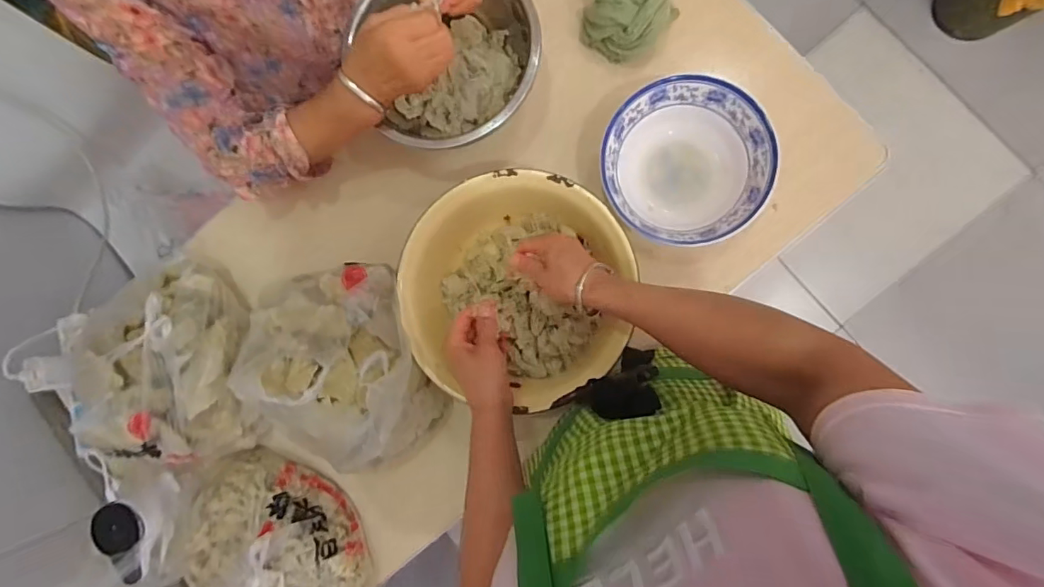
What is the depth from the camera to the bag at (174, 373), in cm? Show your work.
Opposite edges: (174, 261), (174, 463)
Physical span parallel to the image plane ≈ 26.0 cm
Span in pixels = 463 - 261 = 202 px
Focal length ≈ 500 px
Depth = focal length · physical span / span in pixels = 500 · 26.0 / 202 = 64.4 cm
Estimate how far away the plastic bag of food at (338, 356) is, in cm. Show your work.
Opposite edges: (290, 278), (373, 468)
Physical span parallel to the image plane ≈ 24.9 cm
Span in pixels = √((373 - 290)² + (468 - 278)²) = 207 px
Depth = focal length · physical span / span in pixels = 500 · 24.9 / 207 = 60.1 cm
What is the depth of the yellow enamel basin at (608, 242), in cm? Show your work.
Opposite edges: (517, 169), (518, 413)
Physical span parallel to the image plane ≈ 30.0 cm
Span in pixels = √((518 - 517)² + (413 - 169)²) = 244 px
Depth = focal length · physical span / span in pixels = 500 · 30.0 / 244 = 61.5 cm
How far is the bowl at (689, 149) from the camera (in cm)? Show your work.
Opposite edges: (599, 159), (779, 159)
Physical span parallel to the image plane ≈ 22.1 cm
Span in pixels = 779 - 599 = 180 px
Depth = focal length · physical span / span in pixels = 500 · 22.1 / 180 = 61.4 cm
